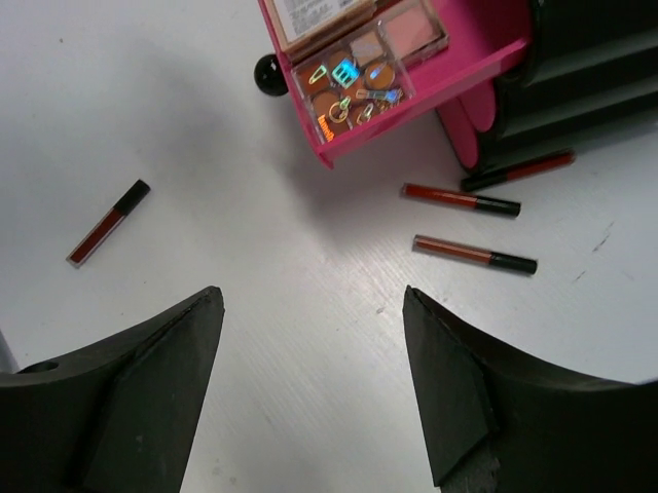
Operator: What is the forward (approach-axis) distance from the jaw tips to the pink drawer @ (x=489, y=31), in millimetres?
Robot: about 186 millimetres
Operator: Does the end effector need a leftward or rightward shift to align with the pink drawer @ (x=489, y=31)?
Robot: right
